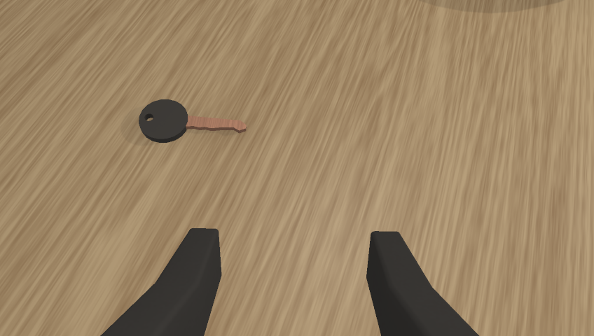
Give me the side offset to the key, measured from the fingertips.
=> Left by 54 mm.
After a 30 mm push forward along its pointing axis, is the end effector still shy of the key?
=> Yes.
